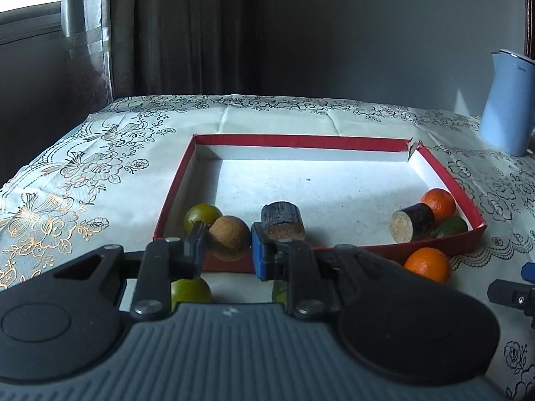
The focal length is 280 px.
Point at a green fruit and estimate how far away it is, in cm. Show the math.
Pixel: (203, 212)
Endpoints: (183, 222), (219, 209)
Apparent span = √((219 − 183)² + (222 − 209)²) = 38 px
Physical span ≈ 3.0 cm
Distance from the camera = focal length × physical span / apparent span = 280 × 3.0 / 38 = 22.1 cm
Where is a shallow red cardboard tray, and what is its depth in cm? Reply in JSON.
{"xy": [457, 241], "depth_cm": 17.6}
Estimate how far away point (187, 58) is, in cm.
82.4
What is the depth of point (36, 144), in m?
0.637
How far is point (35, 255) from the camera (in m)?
0.201
